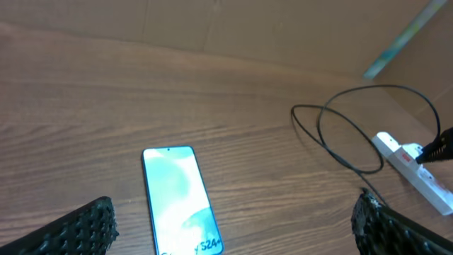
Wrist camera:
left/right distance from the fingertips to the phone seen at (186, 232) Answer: 4.6 cm to the left
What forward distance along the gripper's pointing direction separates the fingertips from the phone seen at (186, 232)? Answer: Approx. 11.5 cm
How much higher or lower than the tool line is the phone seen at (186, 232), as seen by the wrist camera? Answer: 15.4 cm down
